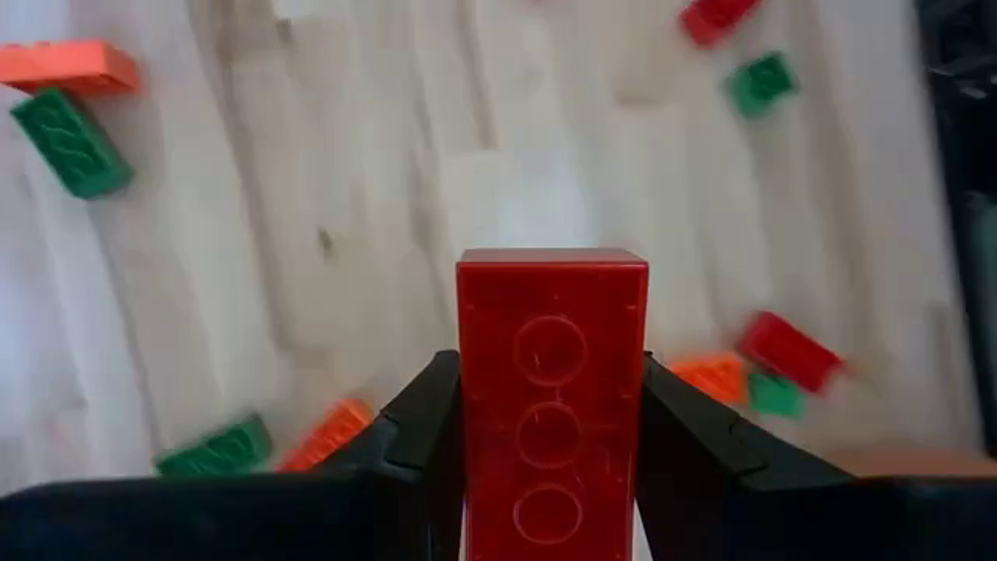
Suppose the image is mirrored top-to-bottom; is the orange block at (84, 67) then positioned higher in it than the red block at (773, 345)? -> no
If you pan a magnifier downward starting at the photo's top edge, which of the green block at (64, 131) or the red block at (773, 345) does it pass over first? -> the green block
Suppose the picture is mirrored left-to-right. Is the red block at (773, 345) then to the right or left of the orange block at (84, 67)? -> left
If the red block at (773, 345) is nudged a bit to the right in the camera view, does the horizontal gap between it and the orange block at (84, 67) shrink? -> no
